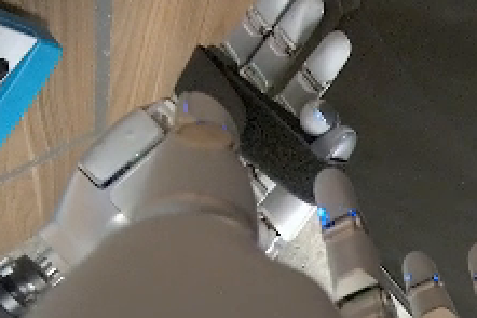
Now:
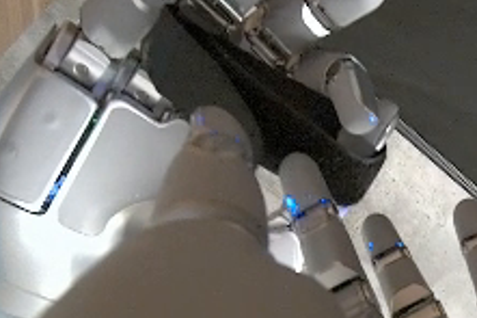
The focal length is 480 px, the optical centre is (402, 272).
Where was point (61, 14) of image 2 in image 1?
hidden
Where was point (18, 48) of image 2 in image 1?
hidden
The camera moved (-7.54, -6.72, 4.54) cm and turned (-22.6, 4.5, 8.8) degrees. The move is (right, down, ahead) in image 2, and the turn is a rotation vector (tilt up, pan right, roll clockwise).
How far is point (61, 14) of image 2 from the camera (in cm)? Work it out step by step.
Same point in image 1: hidden, so can't triangulate
Estimated depth: about 69.3 cm
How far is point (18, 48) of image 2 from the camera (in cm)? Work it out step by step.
Same point in image 1: hidden, so can't triangulate
Estimated depth: about 65.6 cm
